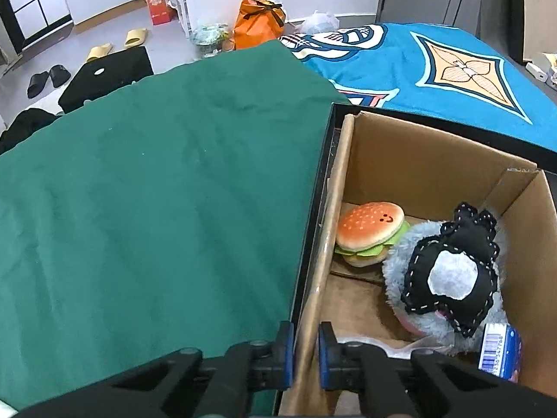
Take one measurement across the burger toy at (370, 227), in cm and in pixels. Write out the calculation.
Physical size ≈ 5.5 cm
Endpoints: (345, 260), (390, 203)
Size in the image = √((390 − 345)² + (260 − 203)²) = 73 px
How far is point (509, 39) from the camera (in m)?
0.522
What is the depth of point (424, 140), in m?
0.204
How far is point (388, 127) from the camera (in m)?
0.202
